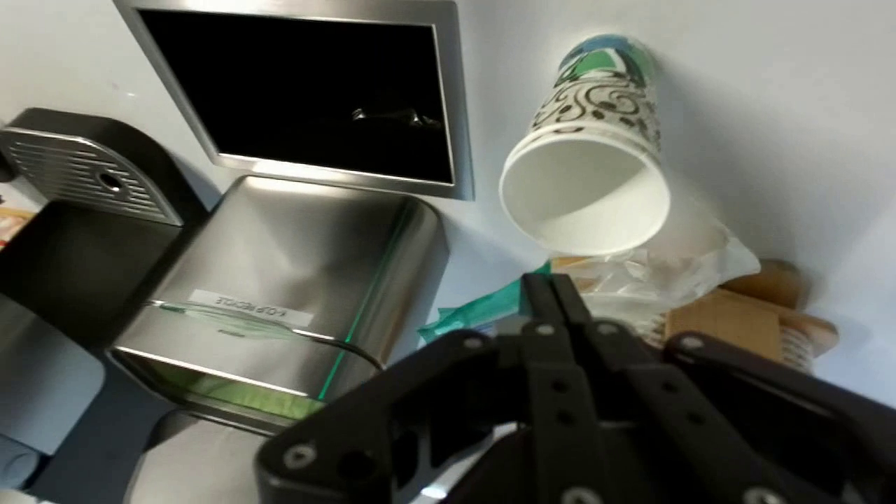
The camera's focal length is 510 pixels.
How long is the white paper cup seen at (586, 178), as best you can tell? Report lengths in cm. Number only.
12.2
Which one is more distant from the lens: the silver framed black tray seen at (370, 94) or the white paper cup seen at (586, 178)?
silver framed black tray
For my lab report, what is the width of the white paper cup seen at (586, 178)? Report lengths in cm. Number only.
7.6
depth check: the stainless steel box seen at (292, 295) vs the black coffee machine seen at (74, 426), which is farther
black coffee machine
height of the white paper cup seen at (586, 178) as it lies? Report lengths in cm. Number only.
12.1
